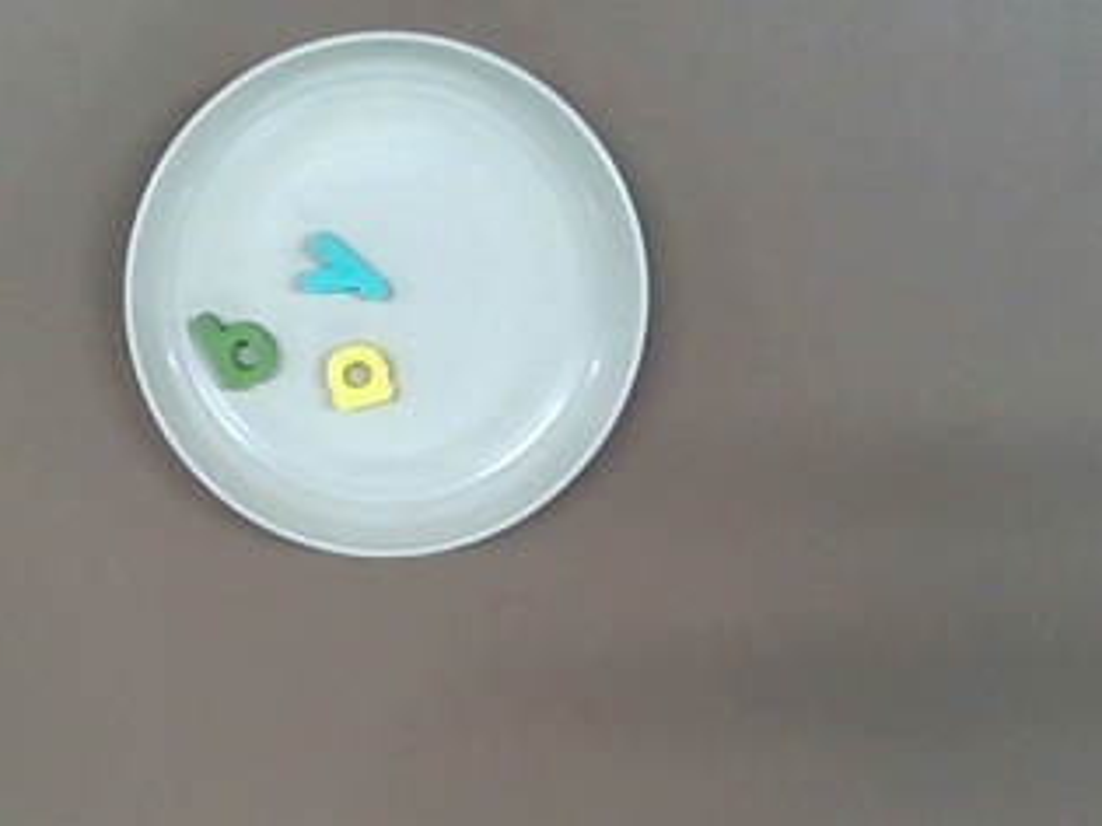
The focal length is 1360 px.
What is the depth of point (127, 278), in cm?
50.8
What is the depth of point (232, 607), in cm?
57.3
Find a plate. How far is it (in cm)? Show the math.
Pixel: (383, 274)
Opposite edges: (386, 33), (386, 554)
Size in the image = 554 - 33 = 521 px
Real size ≈ 19.8 cm
Depth = focal length * real size / size in the image = 1360 * 19.8 / 521 = 51.7 cm
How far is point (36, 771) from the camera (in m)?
0.59
